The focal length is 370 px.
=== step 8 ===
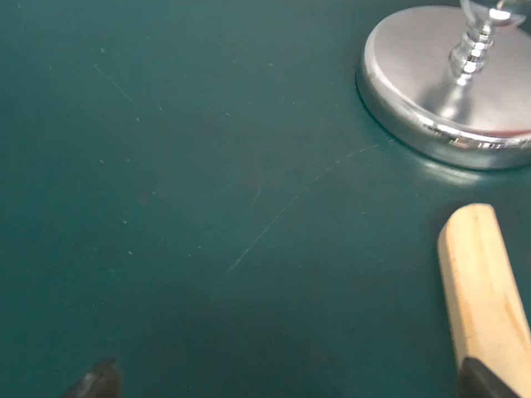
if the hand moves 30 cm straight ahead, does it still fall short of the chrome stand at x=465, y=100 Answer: No
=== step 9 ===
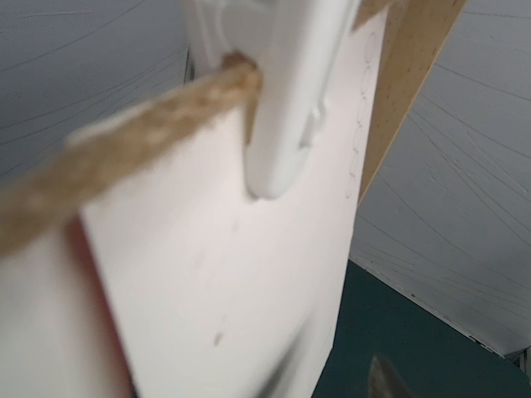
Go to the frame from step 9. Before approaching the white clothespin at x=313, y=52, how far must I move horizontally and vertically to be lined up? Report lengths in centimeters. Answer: 0.4 cm right, 7.8 cm up
